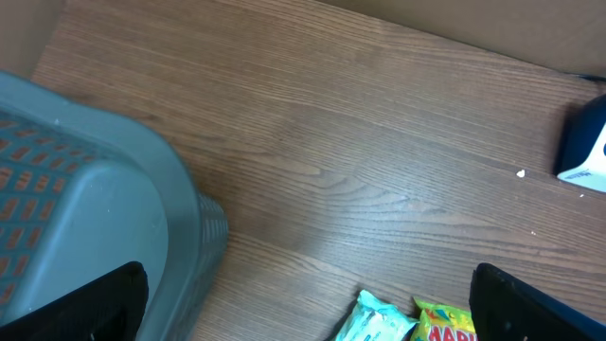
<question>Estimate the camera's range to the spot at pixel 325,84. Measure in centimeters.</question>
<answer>Approximately 46.6 cm.</answer>
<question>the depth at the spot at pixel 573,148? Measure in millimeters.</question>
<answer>Approximately 419 mm.</answer>
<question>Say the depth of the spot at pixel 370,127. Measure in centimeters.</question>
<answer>Approximately 45.6 cm.</answer>
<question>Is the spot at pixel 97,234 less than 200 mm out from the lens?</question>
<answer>No.</answer>
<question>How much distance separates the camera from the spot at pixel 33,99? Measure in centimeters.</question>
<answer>Approximately 18.3 cm.</answer>
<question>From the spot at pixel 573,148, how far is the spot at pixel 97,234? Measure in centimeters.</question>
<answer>Approximately 67.1 cm.</answer>
